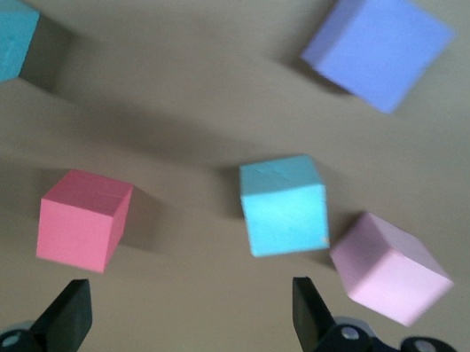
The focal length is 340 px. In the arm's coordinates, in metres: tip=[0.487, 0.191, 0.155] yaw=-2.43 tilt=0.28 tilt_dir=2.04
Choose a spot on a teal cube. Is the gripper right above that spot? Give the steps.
Teal cube: pixel (284, 206)
Where the gripper would land: (213, 156)
Gap right in the picture: about 0.059 m
Gap up in the picture: about -0.016 m
Picture right, in the arm's axes = (cos(yaw), sin(yaw)) = (cos(-2.43), sin(-2.43)) = (-0.757, -0.653)
Picture up, in the arm's axes = (-sin(yaw), cos(yaw)) = (0.653, -0.757)
Move = gap right * picture right + gap up * picture up = 0.059 * (-0.757, -0.653) + (-0.016) * (0.653, -0.757) = (-0.055, -0.026) m
Goal = tip + move = (0.487, 0.191) + (-0.055, -0.026) = (0.432, 0.165) m
Distance to move = sqrt((-0.055)^2 + (-0.026)^2) = 0.061 m
Lined up (within 0.02 m)? 0.061 >= 0.02, so no
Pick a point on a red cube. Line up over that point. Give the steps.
Red cube: pixel (82, 219)
Where the gripper would land: (213, 156)
Gap right in the picture: about -0.100 m
Gap up in the picture: about -0.031 m
Picture right, in the arm's axes = (cos(yaw), sin(yaw)) = (cos(-2.43), sin(-2.43)) = (-0.757, -0.653)
Picture up, in the arm's axes = (-sin(yaw), cos(yaw)) = (0.653, -0.757)
Move = gap right * picture right + gap up * picture up = -0.100 * (-0.757, -0.653) + (-0.031) * (0.653, -0.757) = (0.055, 0.089) m
Goal = tip + move = (0.487, 0.191) + (0.055, 0.089) = (0.542, 0.280) m
Distance to move = sqrt(0.055^2 + 0.089^2) = 0.105 m
Already lined up (within 0.02 m)? 0.105 >= 0.02, so no
